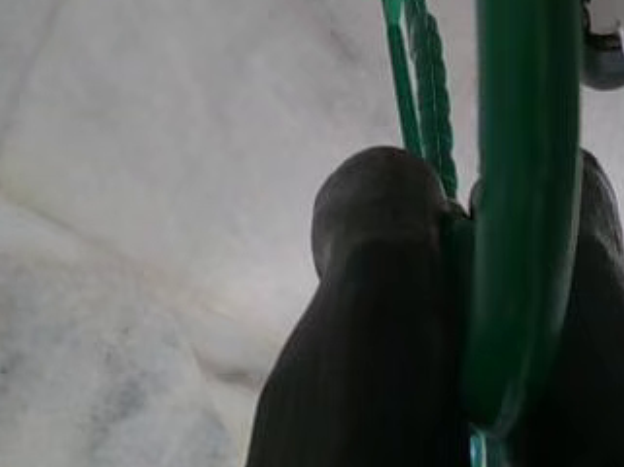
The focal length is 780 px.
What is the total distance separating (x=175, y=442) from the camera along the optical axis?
2.549 ft

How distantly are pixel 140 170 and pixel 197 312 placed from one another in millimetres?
136

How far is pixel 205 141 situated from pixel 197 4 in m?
0.110

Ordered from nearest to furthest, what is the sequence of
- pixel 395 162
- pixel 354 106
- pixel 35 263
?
pixel 395 162
pixel 354 106
pixel 35 263

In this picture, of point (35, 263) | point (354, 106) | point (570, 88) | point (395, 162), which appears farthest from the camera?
point (35, 263)

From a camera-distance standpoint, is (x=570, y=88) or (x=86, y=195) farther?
(x=86, y=195)

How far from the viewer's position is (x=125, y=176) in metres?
0.680

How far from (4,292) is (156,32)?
29.1cm

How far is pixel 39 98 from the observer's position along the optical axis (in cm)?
67.0

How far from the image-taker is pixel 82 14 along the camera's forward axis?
25.00 inches

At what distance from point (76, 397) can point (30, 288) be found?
0.379 feet

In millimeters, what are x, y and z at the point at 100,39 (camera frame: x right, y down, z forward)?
(-170, -156, 640)

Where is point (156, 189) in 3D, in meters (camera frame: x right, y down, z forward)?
(-0.130, -0.038, 0.678)

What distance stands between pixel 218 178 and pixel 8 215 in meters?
0.200

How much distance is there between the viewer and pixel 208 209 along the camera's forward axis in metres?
0.674

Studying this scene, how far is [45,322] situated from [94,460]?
15.1 centimetres

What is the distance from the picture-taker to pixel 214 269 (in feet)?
2.283

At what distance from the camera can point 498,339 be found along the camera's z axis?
2.37 inches

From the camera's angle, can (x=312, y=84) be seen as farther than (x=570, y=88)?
Yes

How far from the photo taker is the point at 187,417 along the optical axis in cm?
76.2

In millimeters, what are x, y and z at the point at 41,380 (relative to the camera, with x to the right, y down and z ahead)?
(-252, 136, 781)

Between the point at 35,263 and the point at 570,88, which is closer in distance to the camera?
the point at 570,88

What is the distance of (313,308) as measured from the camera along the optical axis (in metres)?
0.071
